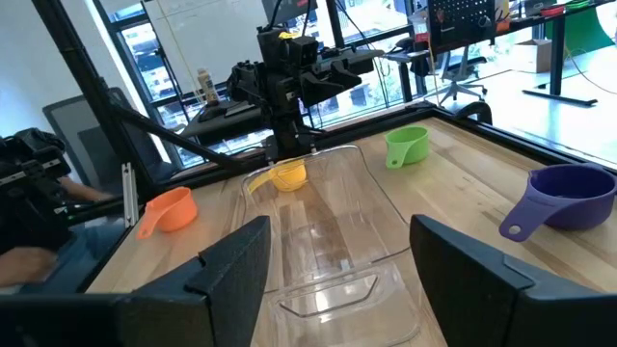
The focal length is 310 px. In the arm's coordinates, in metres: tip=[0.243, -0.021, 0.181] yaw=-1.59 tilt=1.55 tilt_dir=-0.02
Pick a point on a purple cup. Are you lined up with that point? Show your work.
Purple cup: pixel (576, 200)
Spot straight below the gripper: below the image
Gap right in the image ≈ 0.223 m
Gap up in the image ≈ 0.181 m
Image right, in the arm's axes = (cos(yaw), sin(yaw)) = (cos(-1.59), sin(-1.59)) = (-0.019, -1.000)
Image up, in the arm's axes = (-sin(yaw), cos(yaw)) = (1.000, -0.019)
Move = gap right × image right + gap up × image up = 0.223 × (-0.019, -1.000) + 0.181 × (1.000, -0.019) = (0.177, -0.226) m
Target = tip + move = (0.243, -0.021) + (0.177, -0.226) = (0.420, -0.247) m
Distance to move = √(0.177² + (-0.226)²) = 0.287 m
Lined up (within 0.02 m)? 0.287 ≥ 0.02, so no
